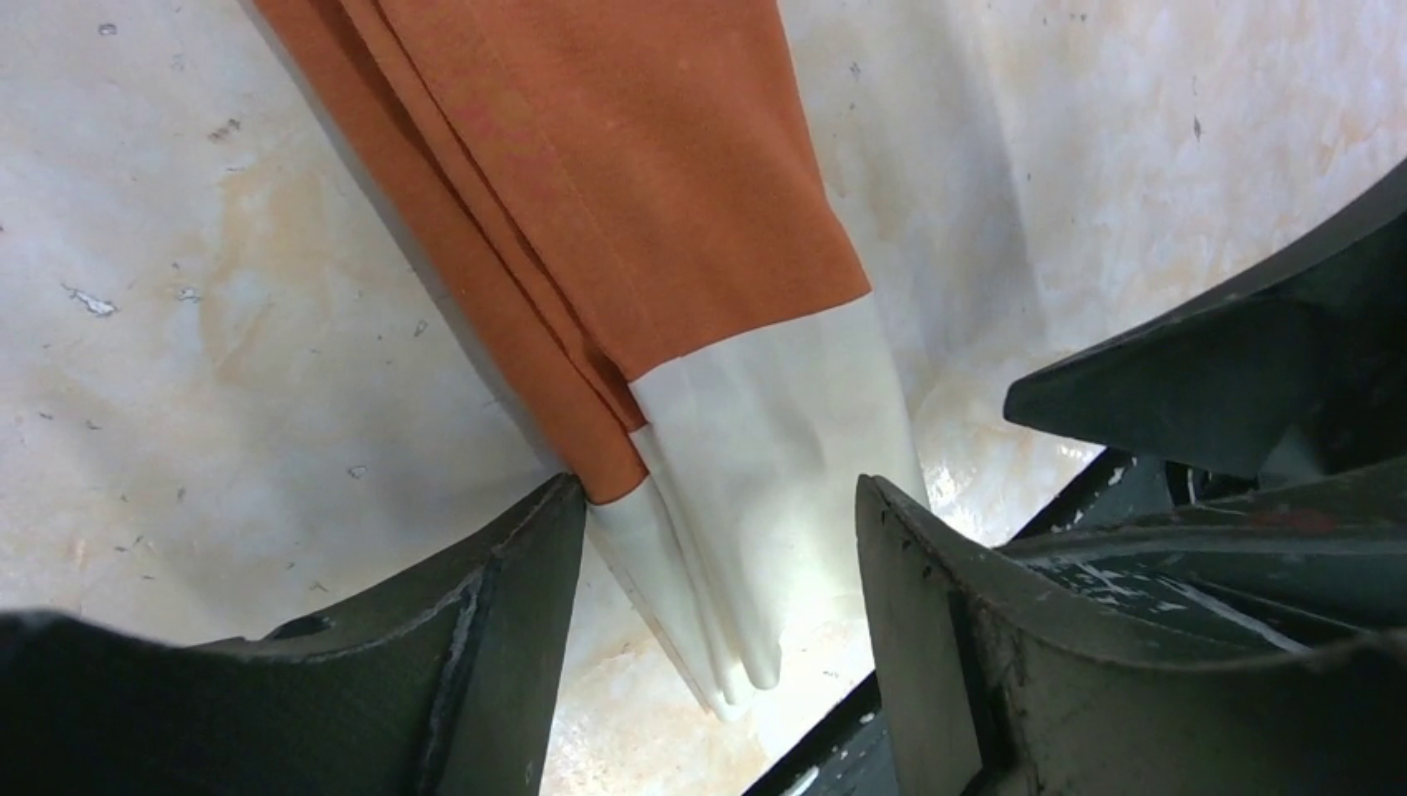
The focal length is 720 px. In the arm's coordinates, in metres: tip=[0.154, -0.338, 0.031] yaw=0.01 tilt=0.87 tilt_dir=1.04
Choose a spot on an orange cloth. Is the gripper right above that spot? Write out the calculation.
Orange cloth: pixel (578, 136)
Where the gripper would land: (700, 484)
Error right in the picture ≈ -0.024 m
Error up in the picture ≈ 0.070 m
Picture right, in the arm's axes = (cos(yaw), sin(yaw)) = (cos(0.01), sin(0.01)) = (1.000, 0.010)
Picture up, in the arm's axes = (-sin(yaw), cos(yaw)) = (-0.010, 1.000)
Move = error right × picture right + error up × picture up = -0.024 × (1.000, 0.010) + 0.070 × (-0.010, 1.000) = (-0.025, 0.070) m
Goal = tip + move = (0.154, -0.338) + (-0.025, 0.070) = (0.129, -0.268) m
Distance to move = √((-0.025)² + 0.070²) = 0.074 m
Lined up (within 0.02 m)? 0.074 ≥ 0.02, so no
